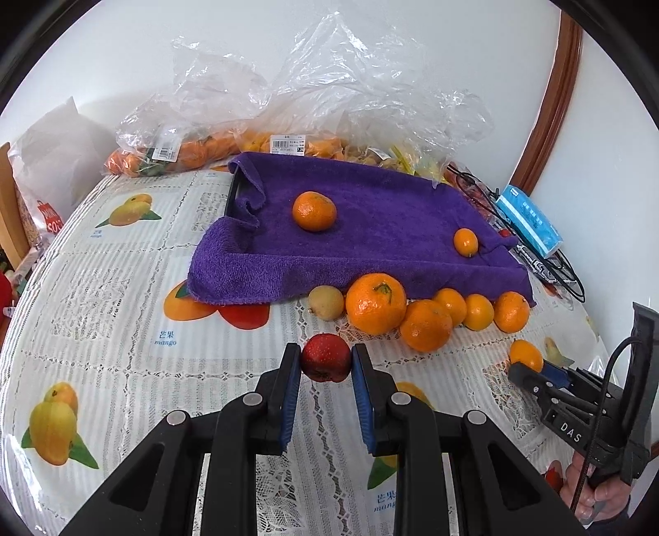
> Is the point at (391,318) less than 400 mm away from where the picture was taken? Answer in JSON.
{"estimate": true}
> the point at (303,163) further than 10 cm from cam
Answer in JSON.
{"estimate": true}
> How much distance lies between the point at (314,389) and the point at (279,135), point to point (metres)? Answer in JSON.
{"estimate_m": 0.357}
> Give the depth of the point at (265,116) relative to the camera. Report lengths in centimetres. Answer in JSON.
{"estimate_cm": 27.0}
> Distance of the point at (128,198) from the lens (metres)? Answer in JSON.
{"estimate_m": 0.233}
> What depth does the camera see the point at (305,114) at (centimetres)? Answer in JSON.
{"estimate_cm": 30.1}
